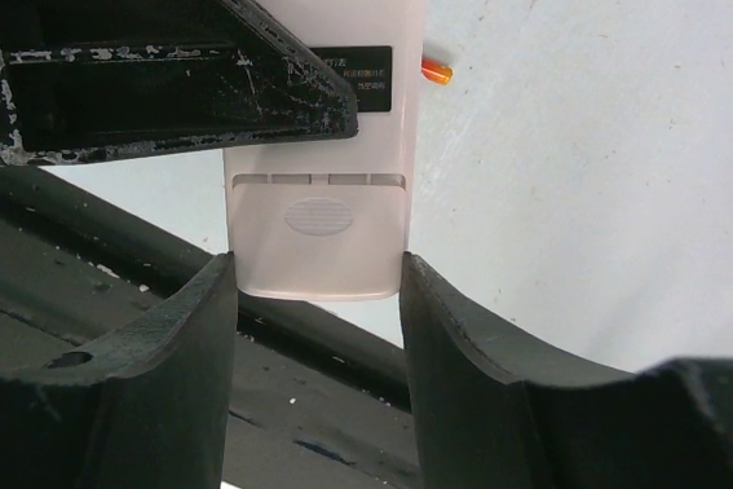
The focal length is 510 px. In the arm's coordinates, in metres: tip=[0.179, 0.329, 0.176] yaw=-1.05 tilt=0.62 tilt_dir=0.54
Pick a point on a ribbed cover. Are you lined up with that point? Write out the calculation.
Ribbed cover: pixel (317, 223)
Where the gripper would land if it went straight down: (320, 265)
Error right in the image ≈ -0.001 m
Error up in the image ≈ 0.014 m
Image right, in the arm's axes = (cos(yaw), sin(yaw)) = (cos(-1.05), sin(-1.05)) = (0.498, -0.867)
Image up, in the arm's axes = (-sin(yaw), cos(yaw)) = (0.867, 0.498)
Move = error right × image right + error up × image up = -0.001 × (0.498, -0.867) + 0.014 × (0.867, 0.498) = (0.012, 0.008) m
Target = tip + move = (0.179, 0.329) + (0.012, 0.008) = (0.191, 0.337) m
Length of the move = √(0.012² + 0.008²) = 0.014 m
Lined up (within 0.02 m)? 0.014 < 0.02, so yes
